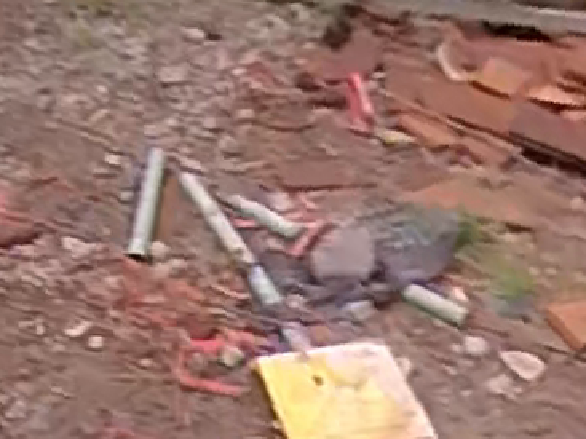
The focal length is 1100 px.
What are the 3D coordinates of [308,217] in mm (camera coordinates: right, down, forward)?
(19, -2, 1318)

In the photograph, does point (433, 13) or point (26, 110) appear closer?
point (26, 110)

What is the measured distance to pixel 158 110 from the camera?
158.8 cm

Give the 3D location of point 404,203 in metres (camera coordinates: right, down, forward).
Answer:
(0.137, -0.019, 1.368)

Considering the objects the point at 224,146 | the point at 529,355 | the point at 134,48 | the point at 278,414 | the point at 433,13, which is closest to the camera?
the point at 278,414

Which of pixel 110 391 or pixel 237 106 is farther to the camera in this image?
pixel 237 106

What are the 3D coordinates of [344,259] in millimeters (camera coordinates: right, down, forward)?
(57, 45, 1241)

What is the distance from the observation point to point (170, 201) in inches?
52.97

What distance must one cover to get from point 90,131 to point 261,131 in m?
0.242

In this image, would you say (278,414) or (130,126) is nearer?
(278,414)

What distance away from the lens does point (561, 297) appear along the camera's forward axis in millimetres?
1262

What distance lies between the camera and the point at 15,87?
5.178 ft

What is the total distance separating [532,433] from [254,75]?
803 mm

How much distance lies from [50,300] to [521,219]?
1.947 feet

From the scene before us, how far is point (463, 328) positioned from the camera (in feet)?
3.846

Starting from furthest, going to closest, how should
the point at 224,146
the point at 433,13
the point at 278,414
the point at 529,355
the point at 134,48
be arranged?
the point at 433,13, the point at 134,48, the point at 224,146, the point at 529,355, the point at 278,414

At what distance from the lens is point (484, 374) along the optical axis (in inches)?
43.96

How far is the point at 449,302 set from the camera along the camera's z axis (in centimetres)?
118.9

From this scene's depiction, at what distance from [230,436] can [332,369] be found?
0.402 feet

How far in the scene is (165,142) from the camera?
1550 mm

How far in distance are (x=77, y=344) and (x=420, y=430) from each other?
358 mm

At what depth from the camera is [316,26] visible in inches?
72.12

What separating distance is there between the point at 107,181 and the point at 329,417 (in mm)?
510
